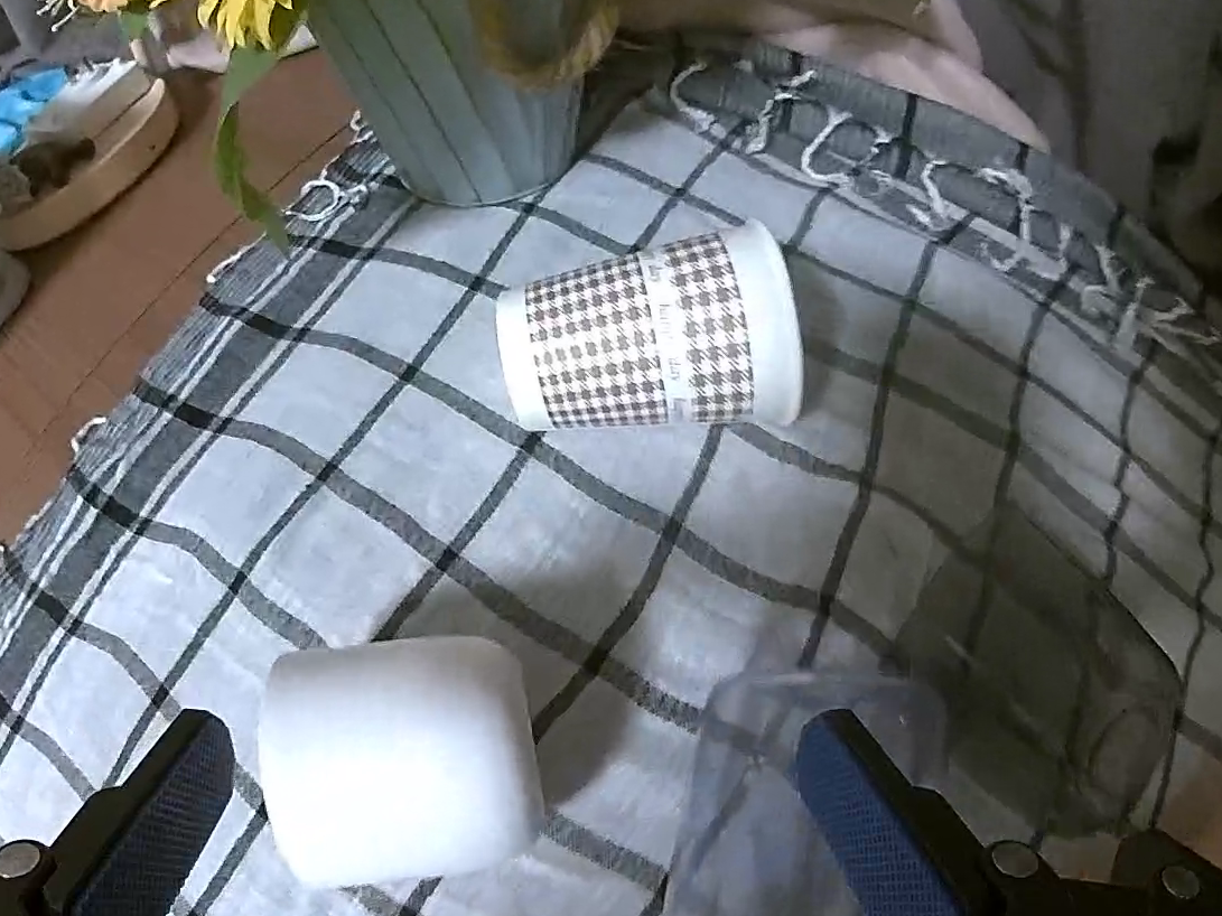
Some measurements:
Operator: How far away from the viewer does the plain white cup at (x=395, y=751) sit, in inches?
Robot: 6.0 inches
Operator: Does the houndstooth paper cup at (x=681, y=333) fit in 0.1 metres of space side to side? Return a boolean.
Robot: True
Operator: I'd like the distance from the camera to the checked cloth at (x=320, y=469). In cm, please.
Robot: 25.8 centimetres
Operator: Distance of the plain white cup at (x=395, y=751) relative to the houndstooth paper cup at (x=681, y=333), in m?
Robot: 0.143 metres
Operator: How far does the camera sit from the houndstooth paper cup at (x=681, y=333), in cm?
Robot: 20.0 centimetres
